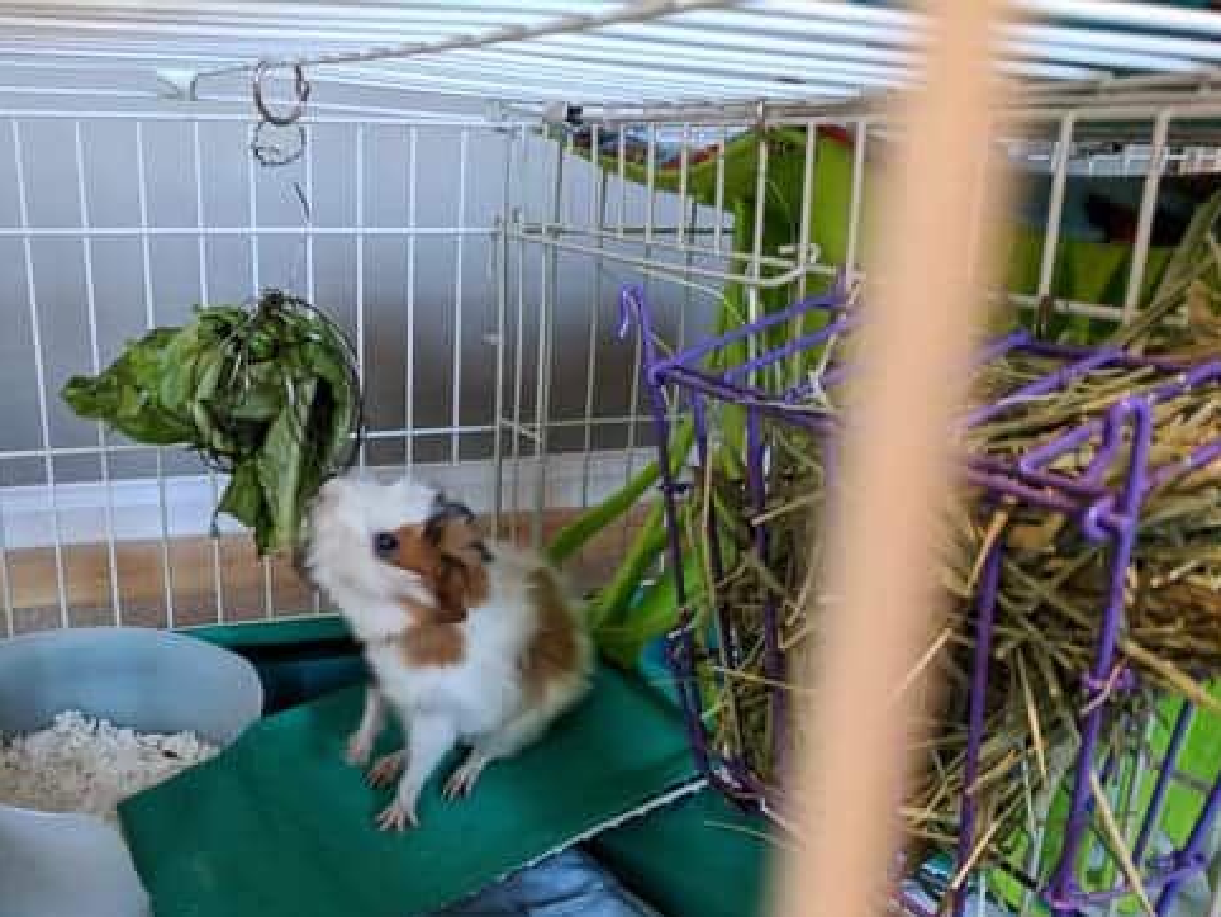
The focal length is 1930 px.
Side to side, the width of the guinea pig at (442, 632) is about 9.9 cm.
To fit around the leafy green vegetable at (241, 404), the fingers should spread 15.0 cm.
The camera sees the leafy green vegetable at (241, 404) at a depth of 99.6 cm.
